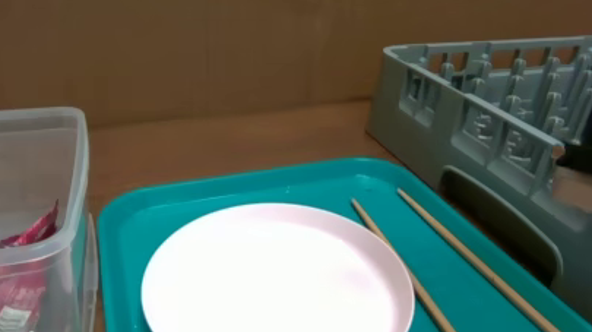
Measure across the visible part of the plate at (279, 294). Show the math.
Actual size ≈ 18.5 cm
Edges: (145, 318), (408, 274)
Apparent size = √((408 - 145)² + (318 - 274)²) = 267 px
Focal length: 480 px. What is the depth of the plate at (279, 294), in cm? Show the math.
Distance = focal length · actual size / apparent size = 480 · 18.5 / 267 = 33.3 cm
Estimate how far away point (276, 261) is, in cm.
37.4
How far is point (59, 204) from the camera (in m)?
0.394
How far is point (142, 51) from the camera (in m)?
0.560
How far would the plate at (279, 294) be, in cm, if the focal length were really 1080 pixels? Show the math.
Distance = focal length · actual size / apparent size = 1080 · 18.5 / 267 = 74.8 cm
